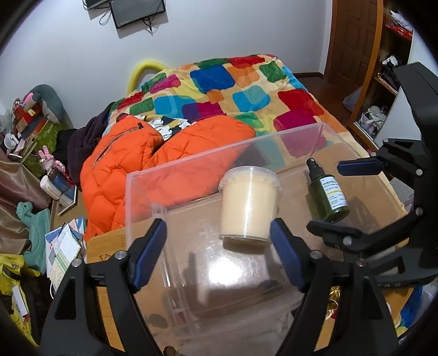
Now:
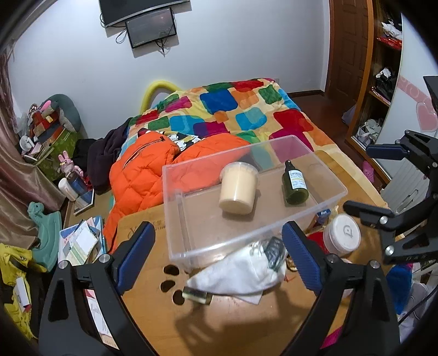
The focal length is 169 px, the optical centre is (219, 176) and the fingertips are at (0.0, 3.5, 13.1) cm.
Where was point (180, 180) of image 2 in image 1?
[161, 187]
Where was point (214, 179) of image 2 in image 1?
[211, 185]
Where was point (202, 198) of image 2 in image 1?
[194, 216]
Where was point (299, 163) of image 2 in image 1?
[322, 160]
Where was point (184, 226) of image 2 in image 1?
[168, 260]
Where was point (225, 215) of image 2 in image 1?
[227, 245]
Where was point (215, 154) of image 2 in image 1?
[209, 151]
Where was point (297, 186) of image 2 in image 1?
[338, 205]
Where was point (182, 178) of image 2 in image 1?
[163, 182]
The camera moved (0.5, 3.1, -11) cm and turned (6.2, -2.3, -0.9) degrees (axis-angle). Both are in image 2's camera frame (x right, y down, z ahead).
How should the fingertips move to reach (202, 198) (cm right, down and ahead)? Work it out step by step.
Same point in image 1: (194, 216)
Lens distortion: small
Corrected for the turn = (194, 216) rotated by (-6.2, 2.3, 0.9) degrees = (199, 235)
Parallax in y = 235 - 198 = 37 px
Pixels from centre = 235 - 176 = 59 px
Depth = (focal length * move down - pixels from centre * move ahead) / parallax = (169 * 3.1 - 59 * (-11)) / 37 = (523.9 - (-649)) / 37 = 1172.9 / 37 = 31.7 cm
Right of the camera = (x - centre x) * depth / focal length = (202 - 219) * 31.7 / 169 = -3.2 cm
Down from the camera = (y - centre y) * depth / focal length = (198 - 176) * 31.7 / 169 = 4.1 cm
Offset = (right, down, depth) - fingertips = (-3.2, 4.1, 31.7) - (0.0, 3.5, 13.1) = (-3.2, 0.6, 18.6) cm
If I closed now, would that point be between the fingertips? no
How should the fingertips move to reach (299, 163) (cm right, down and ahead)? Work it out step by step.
Same point in image 1: (322, 160)
Lens distortion: too large to triangulate
Depth ≈ 30.2 cm
Right of the camera ≈ 15.8 cm
Down from the camera ≈ -2.5 cm
Offset = (right, down, depth) - fingertips = (15.8, -2.5, 30.2) - (0.0, 3.5, 13.1) = (15.8, -6.0, 17.1) cm
If I closed now, would that point be between the fingertips? no
